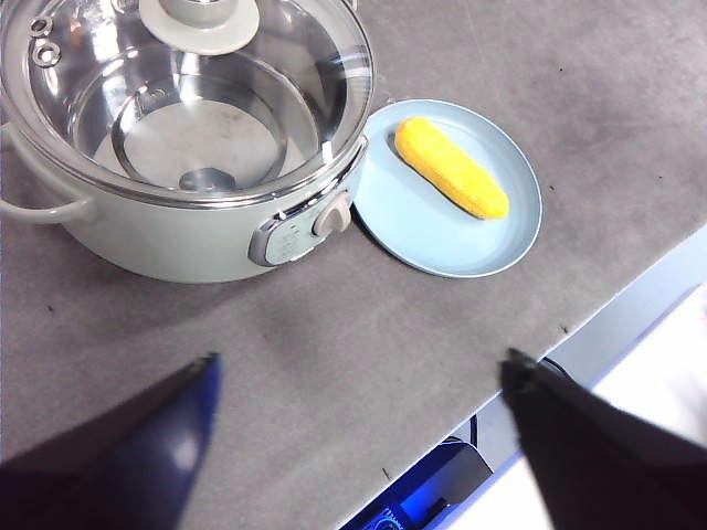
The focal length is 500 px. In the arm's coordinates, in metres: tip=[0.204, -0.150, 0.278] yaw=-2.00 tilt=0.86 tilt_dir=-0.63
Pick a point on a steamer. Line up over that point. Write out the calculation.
Steamer: at (167, 236)
Spot straight below the gripper: (283, 470)
Offset right in the image ≈ -0.089 m
Offset up in the image ≈ 0.127 m
Image right, in the arm's axes = (cos(yaw), sin(yaw)) = (cos(-2.00), sin(-2.00)) = (-0.416, -0.909)
Image up, in the arm's axes = (-sin(yaw), cos(yaw)) = (0.909, -0.416)
Move = offset right × image right + offset up × image up = -0.089 × (-0.416, -0.909) + 0.127 × (0.909, -0.416) = (0.152, 0.028) m
New position = tip + move = (0.204, -0.150) + (0.152, 0.028) = (0.356, -0.122) m
Length of the move = √(0.152² + 0.028²) = 0.155 m
Lined up to begin with (within 0.02 m)? 0.155 ≥ 0.02, so no
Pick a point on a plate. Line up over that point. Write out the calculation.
Plate: at (442, 236)
Spot straight below the gripper: (283, 470)
Offset right in the image ≈ 0.136 m
Offset up in the image ≈ 0.206 m
Image right, in the arm's axes = (cos(yaw), sin(yaw)) = (cos(-2.00), sin(-2.00)) = (-0.416, -0.909)
Image up, in the arm's axes = (-sin(yaw), cos(yaw)) = (0.909, -0.416)
Move = offset right × image right + offset up × image up = 0.136 × (-0.416, -0.909) + 0.206 × (0.909, -0.416) = (0.131, -0.209) m
New position = tip + move = (0.204, -0.150) + (0.131, -0.209) = (0.335, -0.359) m
Length of the move = √(0.131² + (-0.209)²) = 0.247 m
Lined up to begin with (within 0.02 m)? 0.247 ≥ 0.02, so no
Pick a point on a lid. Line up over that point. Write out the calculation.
Lid: at (310, 66)
Spot straight below the gripper: (283, 470)
Offset right in the image ≈ -0.004 m
Offset up in the image ≈ 0.295 m
Image right, in the arm's axes = (cos(yaw), sin(yaw)) = (cos(-2.00), sin(-2.00)) = (-0.416, -0.909)
Image up, in the arm's axes = (-sin(yaw), cos(yaw)) = (0.909, -0.416)
Move = offset right × image right + offset up × image up = -0.004 × (-0.416, -0.909) + 0.295 × (0.909, -0.416) = (0.270, -0.119) m
New position = tip + move = (0.204, -0.150) + (0.270, -0.119) = (0.474, -0.269) m
Length of the move = √(0.270² + (-0.119)²) = 0.295 m
Lined up to begin with (within 0.02 m)? 0.295 ≥ 0.02, so no
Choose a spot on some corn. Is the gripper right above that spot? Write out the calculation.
Corn: at (452, 166)
Spot straight below the gripper: (283, 470)
Offset right in the image ≈ 0.141 m
Offset up in the image ≈ 0.270 m
Image right, in the arm's axes = (cos(yaw), sin(yaw)) = (cos(-2.00), sin(-2.00)) = (-0.416, -0.909)
Image up, in the arm's axes = (-sin(yaw), cos(yaw)) = (0.909, -0.416)
Move = offset right × image right + offset up × image up = 0.141 × (-0.416, -0.909) + 0.270 × (0.909, -0.416) = (0.187, -0.240) m
New position = tip + move = (0.204, -0.150) + (0.187, -0.240) = (0.391, -0.390) m
Length of the move = √(0.187² + (-0.240)²) = 0.304 m
Lined up (within 0.02 m)? 0.304 ≥ 0.02, so no
